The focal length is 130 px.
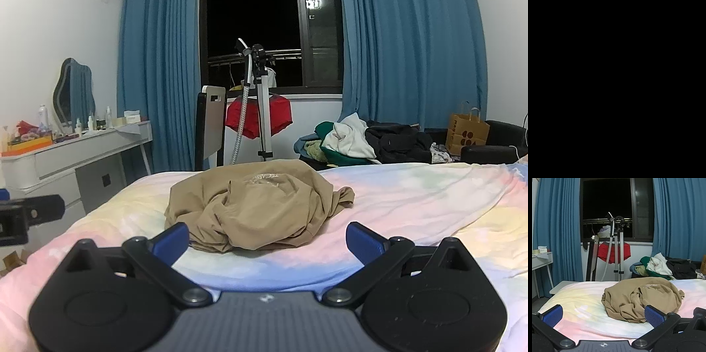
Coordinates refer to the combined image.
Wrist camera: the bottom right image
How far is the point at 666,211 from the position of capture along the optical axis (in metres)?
1.646

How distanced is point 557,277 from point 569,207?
111.0cm

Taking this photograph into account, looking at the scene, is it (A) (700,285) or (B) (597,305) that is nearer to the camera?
(B) (597,305)

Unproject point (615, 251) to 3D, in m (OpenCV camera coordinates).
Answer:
(-0.038, -0.149, 1.416)

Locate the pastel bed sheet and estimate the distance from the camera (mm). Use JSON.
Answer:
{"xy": [585, 306], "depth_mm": 505}

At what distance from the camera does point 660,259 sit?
1.497m

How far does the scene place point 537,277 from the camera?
1753 mm

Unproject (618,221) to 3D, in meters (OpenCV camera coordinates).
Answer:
(-0.004, -0.443, 1.228)

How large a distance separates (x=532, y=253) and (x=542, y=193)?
106.9 cm

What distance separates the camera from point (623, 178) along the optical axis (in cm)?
176.8

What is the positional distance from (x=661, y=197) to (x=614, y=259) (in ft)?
3.772

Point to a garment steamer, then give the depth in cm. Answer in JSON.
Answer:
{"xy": [616, 248], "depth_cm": 139.8}

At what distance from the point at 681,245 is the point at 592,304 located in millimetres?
1698

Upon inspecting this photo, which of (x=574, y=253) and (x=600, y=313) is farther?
(x=574, y=253)

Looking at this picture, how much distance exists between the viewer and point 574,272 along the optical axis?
1823 millimetres

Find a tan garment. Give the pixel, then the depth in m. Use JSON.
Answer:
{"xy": [642, 299], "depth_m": 0.479}

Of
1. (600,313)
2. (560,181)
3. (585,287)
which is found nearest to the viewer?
(600,313)

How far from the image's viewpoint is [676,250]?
5.836 ft

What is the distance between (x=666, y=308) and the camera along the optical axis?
441 millimetres

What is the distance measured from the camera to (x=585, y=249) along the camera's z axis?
1.843 meters
